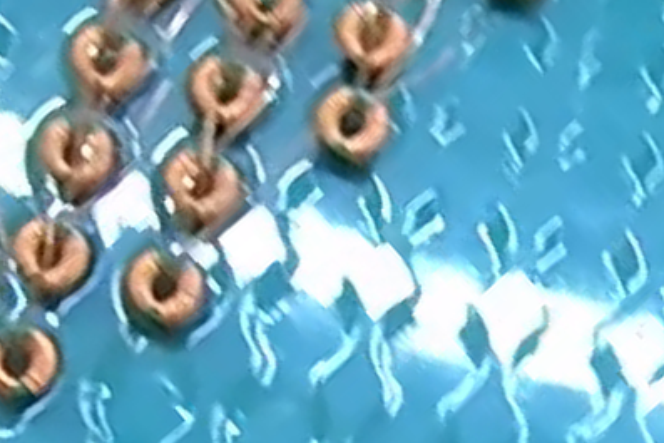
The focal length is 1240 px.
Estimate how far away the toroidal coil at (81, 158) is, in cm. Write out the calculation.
Opposite edges: (76, 112), (76, 205)
Actual span ≈ 2.7 cm
Span in the image = 205 - 112 = 93 px
Distance from the camera = focal length · actual span / span in the image = 1240 · 2.7 / 93 = 36.0 cm
